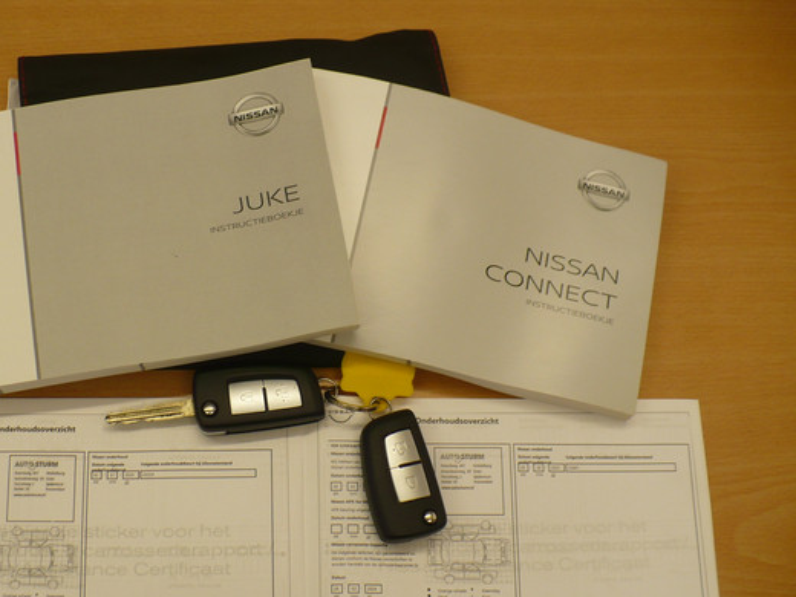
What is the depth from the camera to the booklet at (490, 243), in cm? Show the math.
Edges: (334, 189), (657, 261)
Real size parallel to the image plane ~ 17.4 cm
Size in the image = sqrt((657 - 334)**2 + (261 - 189)**2) = 331 px
Focal length ~ 1050 px
Distance from the camera = focal length * real size / size in the image = 1050 * 17.4 / 331 = 55.2 cm
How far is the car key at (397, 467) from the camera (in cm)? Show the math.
Edges: (380, 415), (416, 539)
Real size parallel to the image plane ~ 6.6 cm
Size in the image = sqrt((416 - 380)**2 + (539 - 415)**2) = 129 px
Distance from the camera = focal length * real size / size in the image = 1050 * 6.6 / 129 = 53.7 cm
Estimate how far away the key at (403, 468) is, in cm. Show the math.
Edges: (381, 415), (416, 539)
Real size parallel to the image plane ~ 6.6 cm
Size in the image = sqrt((416 - 381)**2 + (539 - 415)**2) = 129 px
Distance from the camera = focal length * real size / size in the image = 1050 * 6.6 / 129 = 53.7 cm
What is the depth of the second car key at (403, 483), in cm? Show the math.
Edges: (381, 415), (417, 539)
Real size parallel to the image plane ~ 6.6 cm
Size in the image = sqrt((417 - 381)**2 + (539 - 415)**2) = 129 px
Distance from the camera = focal length * real size / size in the image = 1050 * 6.6 / 129 = 53.7 cm
